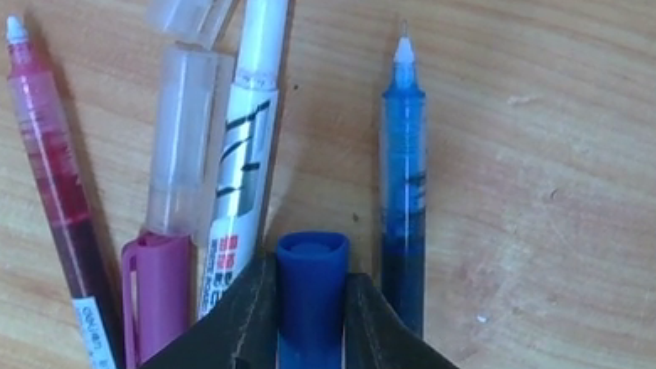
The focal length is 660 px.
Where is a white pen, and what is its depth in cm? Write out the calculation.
Pixel: (254, 91)
Edge pixels: (227, 104), (275, 112)
Apparent size = sqrt((275 - 227)^2 + (112 - 104)^2) = 49 px
Actual size ≈ 1.0 cm
Depth = focal length * actual size / apparent size = 660 * 1.0 / 49 = 13.5 cm
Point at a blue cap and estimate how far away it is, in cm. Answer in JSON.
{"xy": [313, 258], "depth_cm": 13.5}
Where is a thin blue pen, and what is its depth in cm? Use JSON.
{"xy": [402, 132], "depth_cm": 13.5}
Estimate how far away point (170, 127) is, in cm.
13.6
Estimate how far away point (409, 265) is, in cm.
14.2
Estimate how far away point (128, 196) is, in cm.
15.2
